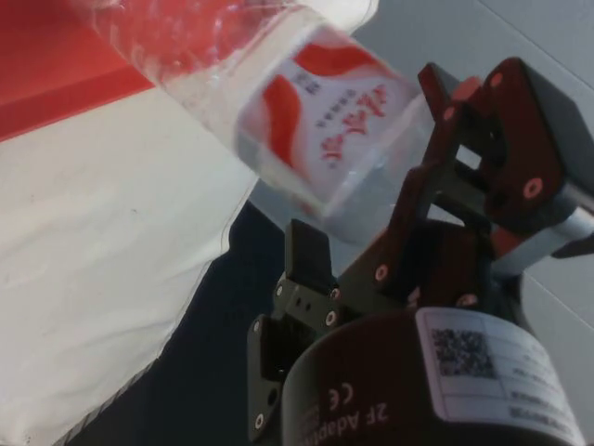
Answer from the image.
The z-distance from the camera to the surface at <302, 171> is 8.4 in.
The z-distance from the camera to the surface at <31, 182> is 13.9 in.
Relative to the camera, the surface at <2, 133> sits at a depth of 10.6 in.
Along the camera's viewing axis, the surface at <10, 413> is 25.1 in out.
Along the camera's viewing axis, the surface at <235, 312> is 50.7 in out.
